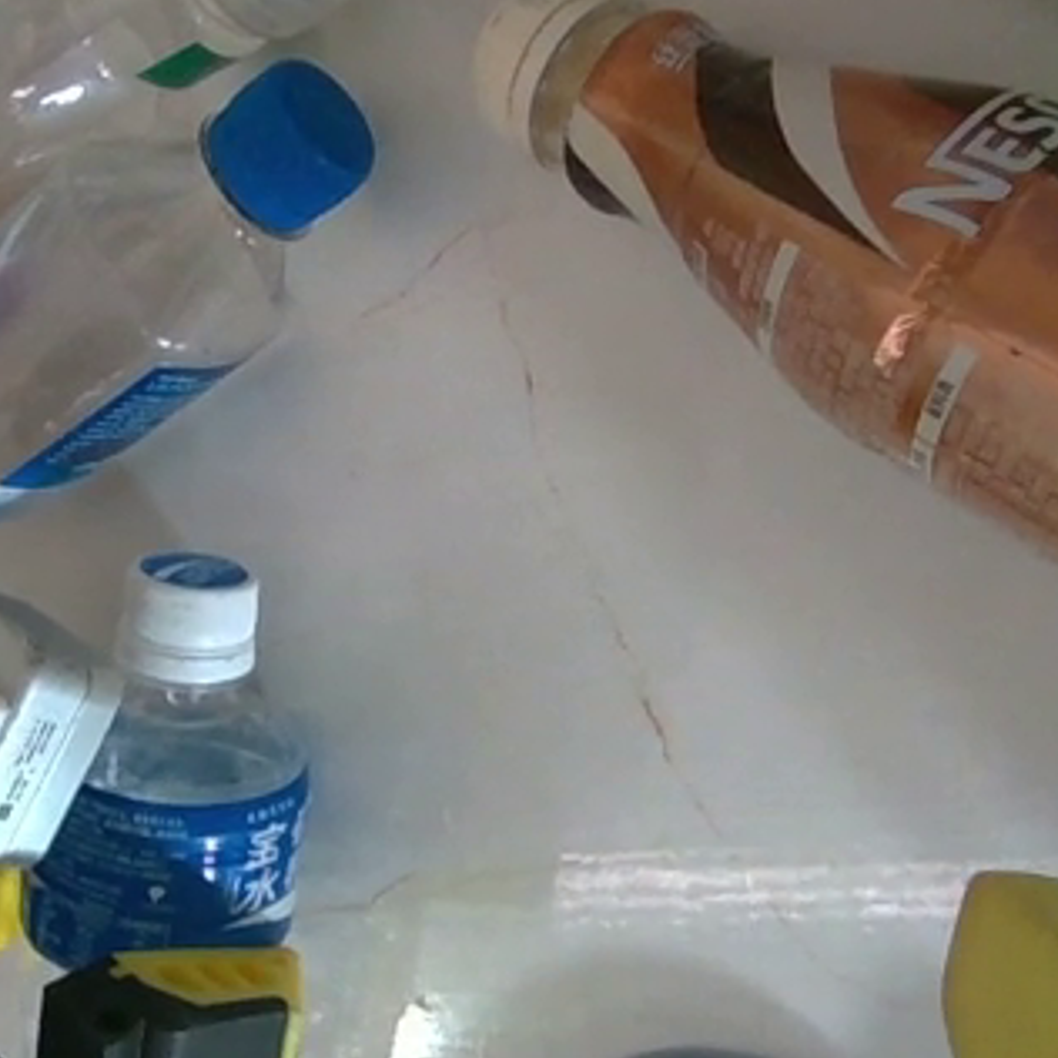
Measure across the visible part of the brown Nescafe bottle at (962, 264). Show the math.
True size ~ 5.5 cm
Edge pixels: (883, 455), (1034, 93)
Size in pixels = sqrt((1034 - 883)**2 + (455 - 93)**2) = 392 px
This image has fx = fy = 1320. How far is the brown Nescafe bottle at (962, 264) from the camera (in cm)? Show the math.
Depth = focal length * true size / size in pixels = 1320 * 5.5 / 392 = 18.5 cm
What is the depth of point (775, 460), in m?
0.250
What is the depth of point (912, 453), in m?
0.187
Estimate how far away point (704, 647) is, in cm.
26.3
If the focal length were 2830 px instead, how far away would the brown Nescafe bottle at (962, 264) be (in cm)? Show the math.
Depth = focal length * true size / size in pixels = 2830 * 5.5 / 392 = 39.7 cm
